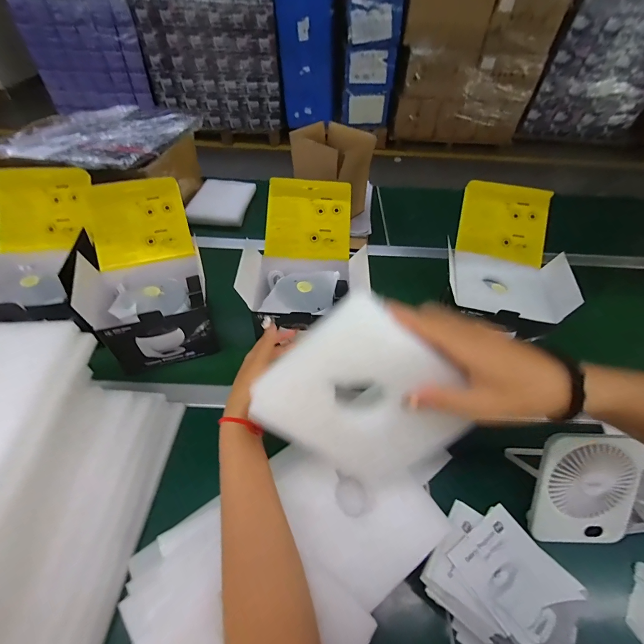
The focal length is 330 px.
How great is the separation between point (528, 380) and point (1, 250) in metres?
0.851

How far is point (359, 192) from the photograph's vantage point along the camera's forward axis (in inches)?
36.22

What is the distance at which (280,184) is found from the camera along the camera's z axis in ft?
2.172

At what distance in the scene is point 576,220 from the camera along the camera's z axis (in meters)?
1.219

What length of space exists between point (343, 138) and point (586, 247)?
1027 millimetres

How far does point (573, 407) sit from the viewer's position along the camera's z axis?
0.237 metres

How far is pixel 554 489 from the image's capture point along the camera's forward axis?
44.2cm

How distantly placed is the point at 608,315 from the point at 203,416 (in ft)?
4.367

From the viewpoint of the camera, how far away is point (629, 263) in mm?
941

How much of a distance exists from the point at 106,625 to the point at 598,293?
1461mm

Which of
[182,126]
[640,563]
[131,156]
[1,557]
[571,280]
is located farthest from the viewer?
[182,126]

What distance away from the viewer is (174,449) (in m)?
0.527

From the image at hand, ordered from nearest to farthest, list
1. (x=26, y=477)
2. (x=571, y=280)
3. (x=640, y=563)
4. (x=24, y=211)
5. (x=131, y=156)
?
(x=26, y=477) < (x=640, y=563) < (x=571, y=280) < (x=24, y=211) < (x=131, y=156)

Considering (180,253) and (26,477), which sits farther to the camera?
(180,253)

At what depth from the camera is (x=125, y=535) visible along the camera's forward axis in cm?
42.3

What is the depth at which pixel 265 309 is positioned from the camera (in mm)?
575

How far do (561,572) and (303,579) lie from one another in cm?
30.8

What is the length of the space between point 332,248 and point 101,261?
0.428 meters

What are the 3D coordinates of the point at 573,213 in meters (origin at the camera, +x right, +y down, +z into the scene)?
(0.924, -0.397, 1.211)

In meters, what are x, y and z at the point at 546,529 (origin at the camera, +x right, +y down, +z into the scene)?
(0.308, 0.285, 0.454)

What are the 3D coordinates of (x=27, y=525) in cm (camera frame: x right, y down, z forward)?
(-29.3, 20.3, 32.8)

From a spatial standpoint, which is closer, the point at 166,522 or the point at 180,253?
the point at 166,522

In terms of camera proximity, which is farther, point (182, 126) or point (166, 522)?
point (182, 126)
